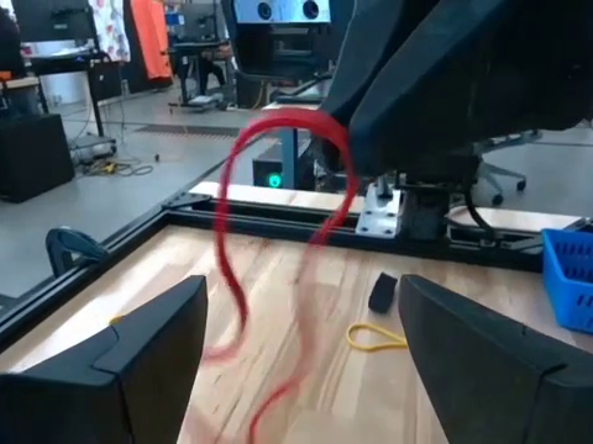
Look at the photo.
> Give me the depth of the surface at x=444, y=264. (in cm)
Around 49 cm.
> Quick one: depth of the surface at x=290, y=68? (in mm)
Depth: 168 mm.
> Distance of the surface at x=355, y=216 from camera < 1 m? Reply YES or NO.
YES
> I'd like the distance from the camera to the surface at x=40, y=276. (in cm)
Looks like 203 cm.
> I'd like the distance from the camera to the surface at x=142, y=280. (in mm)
Roughly 460 mm from the viewpoint.
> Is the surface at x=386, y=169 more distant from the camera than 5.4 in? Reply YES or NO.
NO
